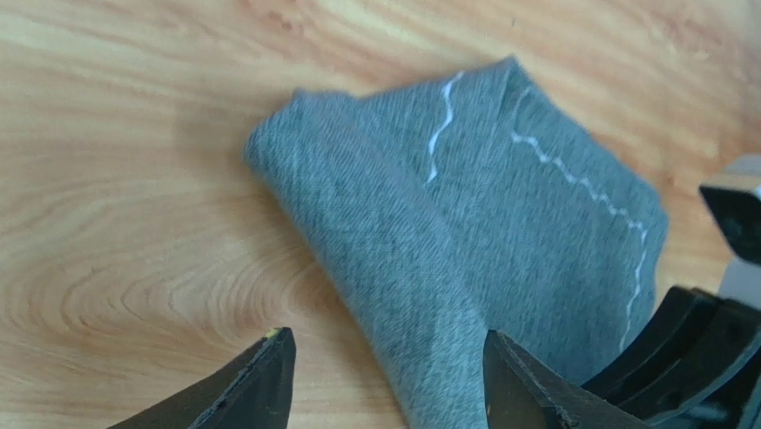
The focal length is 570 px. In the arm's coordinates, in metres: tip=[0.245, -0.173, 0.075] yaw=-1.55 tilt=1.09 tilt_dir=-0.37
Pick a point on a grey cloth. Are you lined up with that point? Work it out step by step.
Grey cloth: pixel (481, 226)
Going straight down, the gripper lands at: (280, 341)
Gap right in the picture ~ 0.097 m
Gap up in the picture ~ 0.052 m
Picture right, in the arm's axes = (cos(yaw), sin(yaw)) = (cos(-1.55), sin(-1.55)) = (0.021, -1.000)
Picture up, in the arm's axes = (-sin(yaw), cos(yaw)) = (1.000, 0.021)
Move = gap right * picture right + gap up * picture up = 0.097 * (0.021, -1.000) + 0.052 * (1.000, 0.021) = (0.054, -0.096) m
Target = tip + move = (0.245, -0.173) + (0.054, -0.096) = (0.299, -0.269) m
Distance to move = sqrt(0.054**2 + (-0.096)**2) = 0.110 m
Lined up (within 0.02 m)? 0.110 >= 0.02, so no
